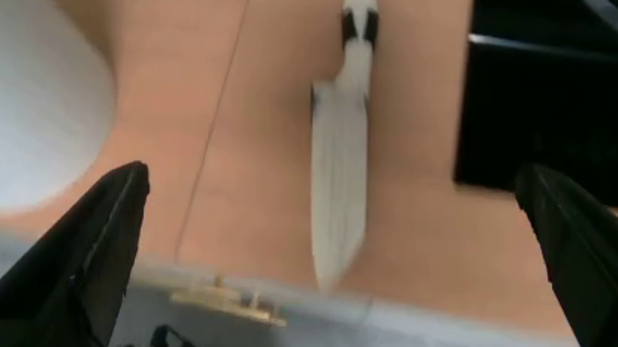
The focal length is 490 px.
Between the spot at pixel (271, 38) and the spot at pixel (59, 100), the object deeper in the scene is the spot at pixel (271, 38).
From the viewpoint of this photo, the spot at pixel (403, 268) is 36.1 cm away.
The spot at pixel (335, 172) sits 37.9 cm from the camera.
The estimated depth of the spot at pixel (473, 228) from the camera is 36.9 cm.
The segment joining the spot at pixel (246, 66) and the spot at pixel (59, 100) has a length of 15.8 cm.
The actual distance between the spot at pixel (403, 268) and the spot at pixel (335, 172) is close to 8.8 cm.
